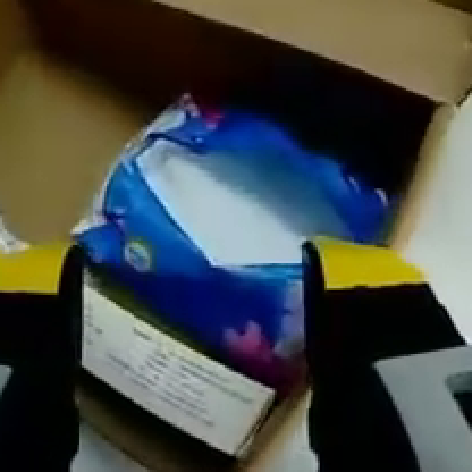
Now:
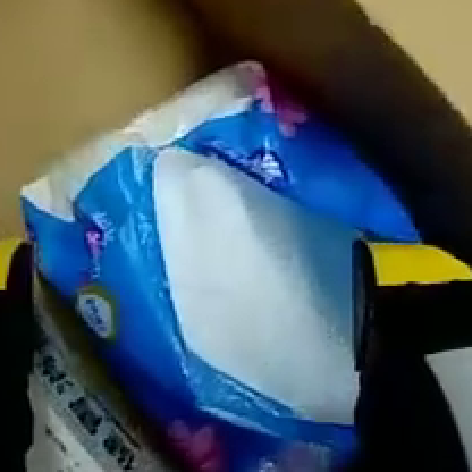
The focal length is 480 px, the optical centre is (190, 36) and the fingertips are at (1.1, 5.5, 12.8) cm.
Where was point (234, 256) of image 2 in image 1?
[210, 198]
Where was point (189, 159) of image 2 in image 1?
[160, 156]
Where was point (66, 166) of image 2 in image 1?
[92, 203]
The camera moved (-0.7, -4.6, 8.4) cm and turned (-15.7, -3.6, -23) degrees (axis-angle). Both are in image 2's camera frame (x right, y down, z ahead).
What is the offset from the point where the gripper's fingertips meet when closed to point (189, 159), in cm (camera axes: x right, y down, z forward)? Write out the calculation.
In image 1: (160, 156)
Lens distortion: small
With the camera's turn undone = (160, 156) rotated by (15.7, 3.6, 23) degrees = (173, 11)
Disparity in y = 11 - 159 = -148 px
Pixels from centre = 11 - 36 = -25 px
Depth = (focal length * move down - pixels from centre * move ahead) / disparity = (480 * (-4.6) - (-25) * 8.4) / (-148) = (-2208 - (-210)) / (-148) = -1998 / (-148) = 13.5 cm
Right of the camera = (x - centre x) * depth / focal length = (189 - 190) * 13.5 / 480 = 0.0 cm
Down from the camera = (y - centre y) * depth / focal length = (159 - 36) * 13.5 / 480 = 3.5 cm
Offset = (right, down, depth) - fingertips = (0.0, 3.5, 13.5) - (1.1, 5.5, 12.8) = (-1.1, -2.0, 0.7) cm
Would the fingertips close on that exact spot? no
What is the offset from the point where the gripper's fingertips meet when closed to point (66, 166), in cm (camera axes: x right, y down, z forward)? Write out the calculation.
In image 1: (92, 203)
Lens distortion: large, but it has little effect on this depth
With the camera's turn undone = (92, 203) rotated by (15.7, 3.6, 23) degrees = (97, 25)
Disparity in y = 25 - 166 = -141 px
Pixels from centre = 25 - 36 = -11 px
Depth = (focal length * move down - pixels from centre * move ahead) / disparity = (480 * (-4.6) - (-11) * 8.4) / (-141) = (-2208 - (-92.4)) / (-141) = -2115.6 / (-141) = 15.0 cm
Right of the camera ~ -4.1 cm
Down from the camera ~ 4.3 cm
Offset = (right, down, depth) - fingertips = (-4.1, 4.3, 15.0) - (1.1, 5.5, 12.8) = (-5.2, -1.2, 2.2) cm
Would the fingertips close on that exact spot? no
